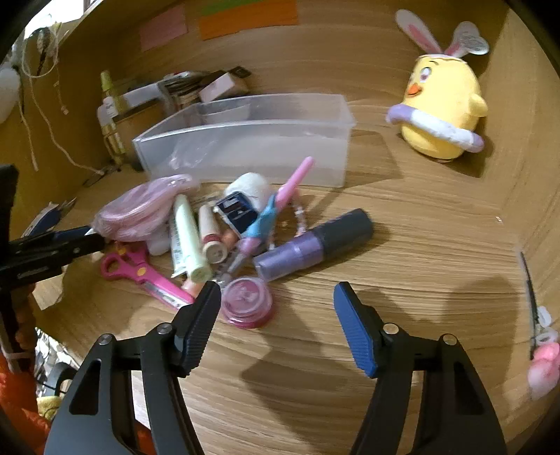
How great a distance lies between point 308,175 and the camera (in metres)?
0.21

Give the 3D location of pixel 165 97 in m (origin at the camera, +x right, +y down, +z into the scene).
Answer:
(-0.195, -0.239, 0.290)

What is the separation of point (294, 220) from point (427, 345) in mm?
148

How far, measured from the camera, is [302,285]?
144 mm

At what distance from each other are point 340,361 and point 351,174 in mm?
202

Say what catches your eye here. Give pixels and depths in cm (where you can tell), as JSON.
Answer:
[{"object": "dark cap", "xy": [348, 233], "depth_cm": 14.3}, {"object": "pale green tube", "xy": [186, 238], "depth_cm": 14.7}, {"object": "lip-gloss stick", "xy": [210, 235], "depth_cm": 14.1}, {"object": "yellow plush chick", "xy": [443, 105]}, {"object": "dark blue clip", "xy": [235, 212], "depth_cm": 16.4}, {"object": "pink hair clip", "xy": [543, 361]}]

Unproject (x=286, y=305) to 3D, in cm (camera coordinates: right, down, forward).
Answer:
(0.7, 4.7, 13.4)

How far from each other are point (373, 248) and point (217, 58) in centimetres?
46.0

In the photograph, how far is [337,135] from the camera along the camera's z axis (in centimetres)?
17.6

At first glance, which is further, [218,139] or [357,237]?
[218,139]

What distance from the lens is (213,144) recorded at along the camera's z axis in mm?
207

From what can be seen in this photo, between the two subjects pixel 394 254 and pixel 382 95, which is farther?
pixel 382 95

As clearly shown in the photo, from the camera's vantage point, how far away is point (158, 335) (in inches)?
2.58

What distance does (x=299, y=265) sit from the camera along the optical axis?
0.460 feet

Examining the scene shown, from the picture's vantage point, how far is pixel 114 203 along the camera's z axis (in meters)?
0.18

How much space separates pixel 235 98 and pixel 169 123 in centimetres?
11.4

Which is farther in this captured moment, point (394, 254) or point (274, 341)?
point (394, 254)

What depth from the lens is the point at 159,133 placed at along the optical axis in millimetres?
249
